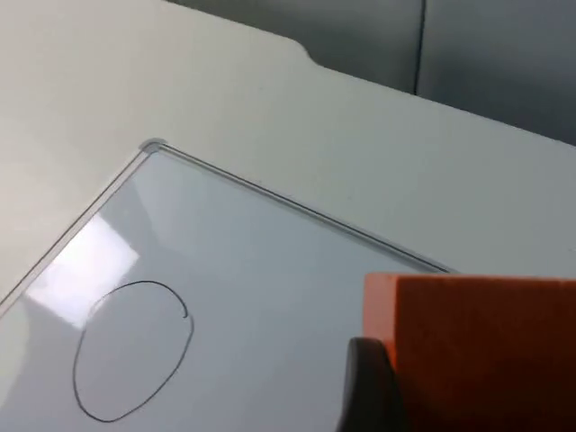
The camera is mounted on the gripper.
the surface at (401,165) camera distance - 58 cm
the surface at (181,17) depth (from camera) - 76 cm
measured distance the surface at (136,198) to the surface at (181,17) - 31 cm
distant one of the surface at (138,402), the surface at (405,97) - The surface at (405,97)
